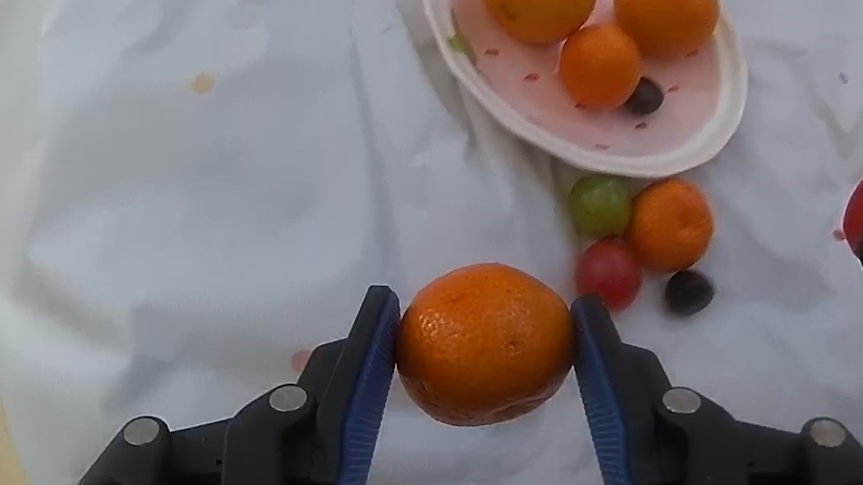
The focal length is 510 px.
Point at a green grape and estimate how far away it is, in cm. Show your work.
Pixel: (597, 204)
Endpoints: (594, 241), (603, 176)
Span in pixels = √((603 − 594)² + (241 − 176)²) = 66 px
Real span ≈ 3.0 cm
Depth = focal length × real span / span in pixels = 510 × 3.0 / 66 = 23.2 cm
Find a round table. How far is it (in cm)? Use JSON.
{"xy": [168, 143], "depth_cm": 18.5}
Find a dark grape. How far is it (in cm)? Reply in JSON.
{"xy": [687, 292], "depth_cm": 22.7}
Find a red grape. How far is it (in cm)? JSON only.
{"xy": [608, 274], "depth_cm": 21.5}
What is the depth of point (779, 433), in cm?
6.9
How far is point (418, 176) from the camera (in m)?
0.218
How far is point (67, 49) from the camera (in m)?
0.186
